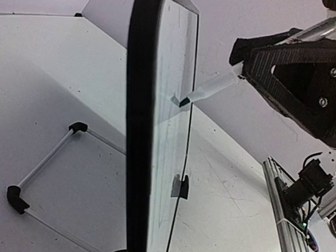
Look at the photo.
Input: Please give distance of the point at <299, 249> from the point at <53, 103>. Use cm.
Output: 54.0 cm
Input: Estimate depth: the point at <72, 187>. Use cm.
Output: 25.5 cm
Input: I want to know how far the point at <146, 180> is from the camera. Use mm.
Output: 66 mm
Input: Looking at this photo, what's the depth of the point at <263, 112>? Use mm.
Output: 770 mm
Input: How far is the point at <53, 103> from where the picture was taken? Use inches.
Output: 13.2 in
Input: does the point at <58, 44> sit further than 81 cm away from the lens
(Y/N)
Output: N
